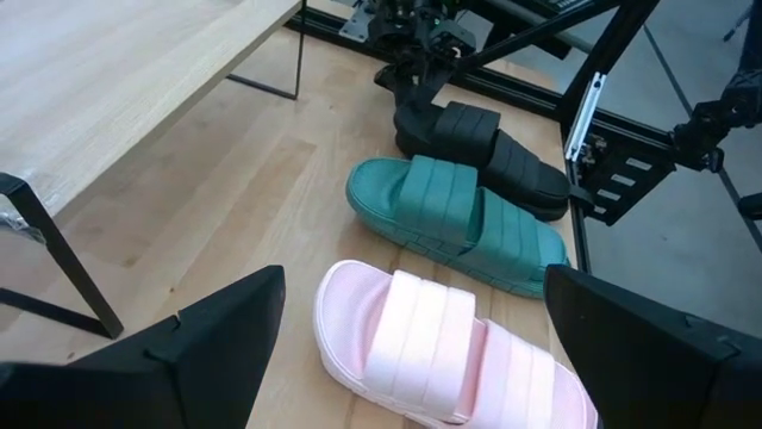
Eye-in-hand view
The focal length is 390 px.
1. How much does the wrist need to advance for the fingertips to be even with the pink slide at pixel (432, 362) in millimeters? No need to be exact. Reply in plain English.
The pink slide at pixel (432, 362) is 130 millimetres ahead.
2. What would it take, sideways and vertically, for the arm to point at the pink slide at pixel (432, 362) in millimeters? No need to be exact. Reply in plain English.
Approximately 25 millimetres right and 138 millimetres down.
